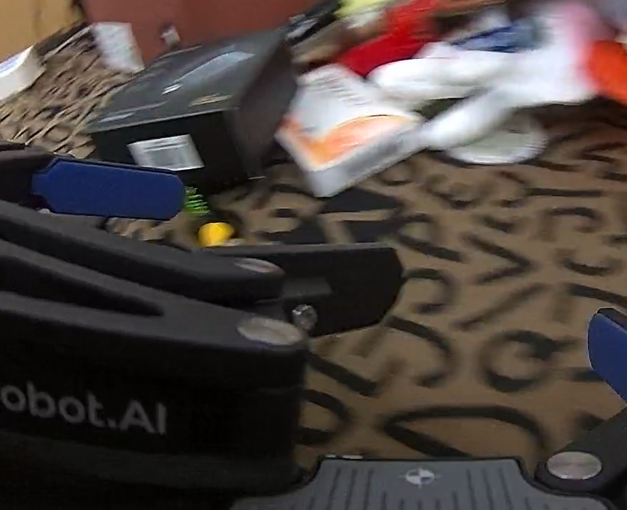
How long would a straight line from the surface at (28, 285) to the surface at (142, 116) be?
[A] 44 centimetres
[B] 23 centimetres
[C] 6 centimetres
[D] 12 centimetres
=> [B]
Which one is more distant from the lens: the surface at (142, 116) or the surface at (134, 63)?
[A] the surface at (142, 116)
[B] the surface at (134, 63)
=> [B]
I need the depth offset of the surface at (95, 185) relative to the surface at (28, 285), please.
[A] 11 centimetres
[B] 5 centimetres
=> [A]
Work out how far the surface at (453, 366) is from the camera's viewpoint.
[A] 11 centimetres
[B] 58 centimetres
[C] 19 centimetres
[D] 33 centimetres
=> [C]
